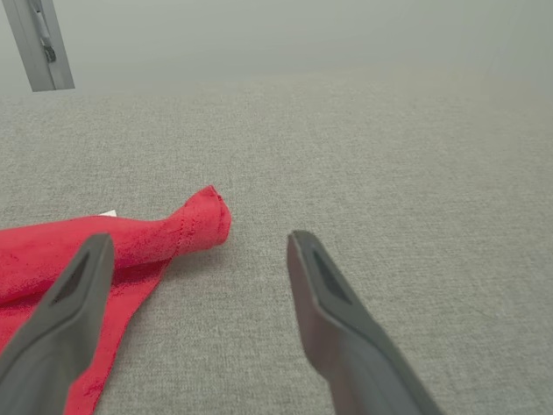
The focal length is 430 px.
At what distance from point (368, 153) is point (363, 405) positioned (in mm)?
245

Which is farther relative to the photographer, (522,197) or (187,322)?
(522,197)

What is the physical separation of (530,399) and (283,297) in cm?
9.8

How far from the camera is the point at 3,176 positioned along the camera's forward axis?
0.254 m

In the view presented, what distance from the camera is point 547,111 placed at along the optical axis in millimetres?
387

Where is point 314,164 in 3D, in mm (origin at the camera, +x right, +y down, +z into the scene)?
(22, -27, 285)

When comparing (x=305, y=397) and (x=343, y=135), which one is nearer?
(x=305, y=397)

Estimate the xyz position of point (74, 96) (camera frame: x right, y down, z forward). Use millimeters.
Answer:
(-191, -105, 385)

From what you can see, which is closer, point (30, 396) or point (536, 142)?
point (30, 396)

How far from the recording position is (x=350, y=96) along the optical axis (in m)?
0.384

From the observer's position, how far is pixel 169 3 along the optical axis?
62.8cm

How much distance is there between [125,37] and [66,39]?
9.6 cm

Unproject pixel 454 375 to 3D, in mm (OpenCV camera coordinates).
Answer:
(67, 65, 181)

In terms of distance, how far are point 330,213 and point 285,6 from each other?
512 mm

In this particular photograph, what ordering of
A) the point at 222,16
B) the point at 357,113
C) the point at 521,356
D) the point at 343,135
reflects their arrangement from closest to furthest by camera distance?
the point at 521,356, the point at 343,135, the point at 357,113, the point at 222,16

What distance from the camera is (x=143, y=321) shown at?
181mm

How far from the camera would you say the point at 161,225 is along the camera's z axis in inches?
7.17

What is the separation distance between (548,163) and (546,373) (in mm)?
168

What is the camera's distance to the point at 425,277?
217mm

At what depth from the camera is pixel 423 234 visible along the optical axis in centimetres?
24.0

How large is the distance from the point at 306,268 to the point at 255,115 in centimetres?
26.7

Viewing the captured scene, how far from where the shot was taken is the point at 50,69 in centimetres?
65.9

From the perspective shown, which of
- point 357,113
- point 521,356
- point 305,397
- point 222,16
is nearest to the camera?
point 305,397
